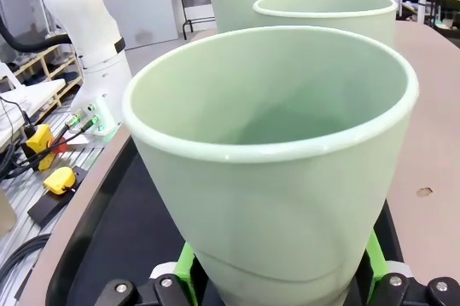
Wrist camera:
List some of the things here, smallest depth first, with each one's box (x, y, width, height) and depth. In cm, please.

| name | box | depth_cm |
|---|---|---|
| yellow plug | [43, 167, 33, 28] | 48.3 |
| wooden rack | [14, 45, 69, 75] | 218.2 |

